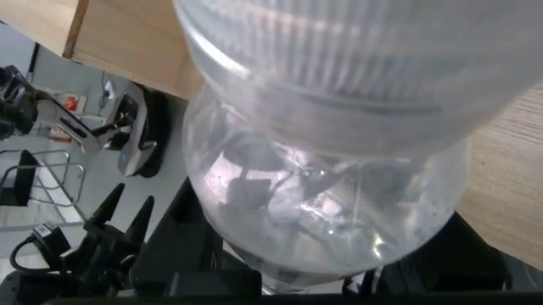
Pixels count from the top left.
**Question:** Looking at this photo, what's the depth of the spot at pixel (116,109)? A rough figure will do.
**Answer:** 78in.

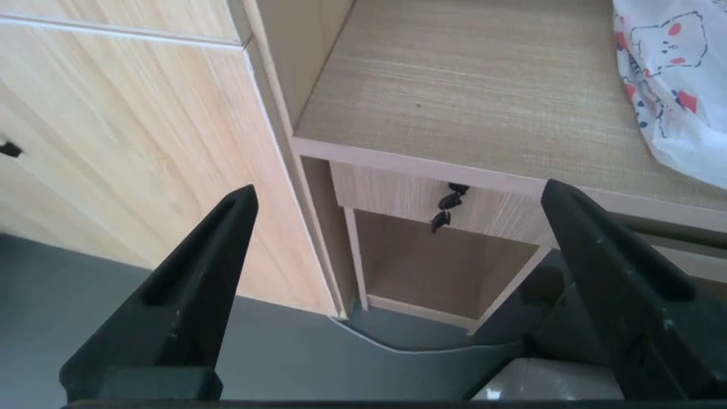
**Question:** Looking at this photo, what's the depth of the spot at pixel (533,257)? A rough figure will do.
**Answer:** 21in.

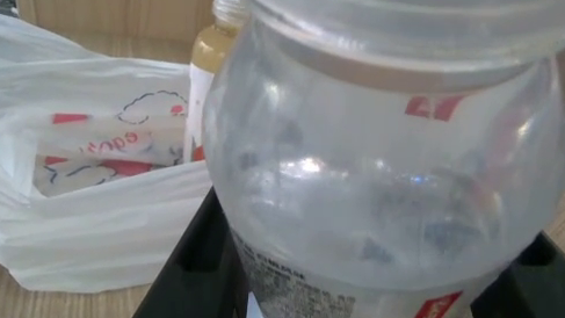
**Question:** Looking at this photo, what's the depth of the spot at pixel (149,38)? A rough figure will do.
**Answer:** 27in.

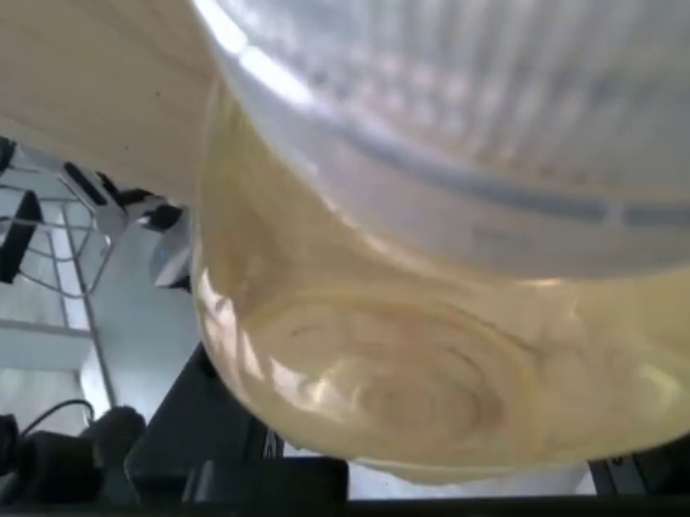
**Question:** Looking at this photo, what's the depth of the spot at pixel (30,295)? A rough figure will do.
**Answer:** 108in.

